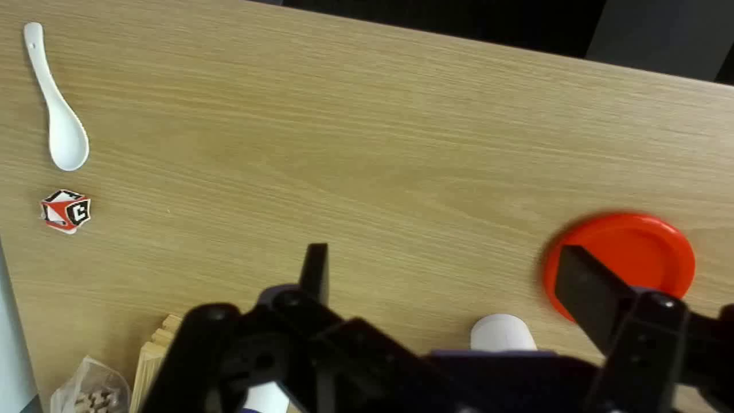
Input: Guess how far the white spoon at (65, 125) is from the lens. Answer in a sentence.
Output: The range from the camera to the white spoon at (65, 125) is 438 millimeters.
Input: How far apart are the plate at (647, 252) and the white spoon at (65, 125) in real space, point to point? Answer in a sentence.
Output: The actual distance between the plate at (647, 252) and the white spoon at (65, 125) is close to 603 millimeters.
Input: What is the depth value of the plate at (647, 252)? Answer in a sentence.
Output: The range from the camera to the plate at (647, 252) is 413 millimeters.
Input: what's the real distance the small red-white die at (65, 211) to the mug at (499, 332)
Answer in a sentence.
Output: A string stretched from the small red-white die at (65, 211) to the mug at (499, 332) would measure 478 millimeters.
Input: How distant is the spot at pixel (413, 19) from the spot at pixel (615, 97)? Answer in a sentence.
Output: Measured in 3D, the distance from the spot at pixel (615, 97) to the spot at pixel (413, 19) is 206 millimeters.
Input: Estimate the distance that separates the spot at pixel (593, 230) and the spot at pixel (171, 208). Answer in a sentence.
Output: A string stretched from the spot at pixel (593, 230) to the spot at pixel (171, 208) would measure 441 millimeters.
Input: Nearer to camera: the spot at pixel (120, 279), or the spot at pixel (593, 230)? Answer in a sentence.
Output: Looking at the spot at pixel (120, 279) and the spot at pixel (593, 230), the camera sits closer to the spot at pixel (593, 230).
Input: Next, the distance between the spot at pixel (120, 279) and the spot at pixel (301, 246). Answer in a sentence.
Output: The real-world distance between the spot at pixel (120, 279) and the spot at pixel (301, 246) is approximately 243 millimeters.
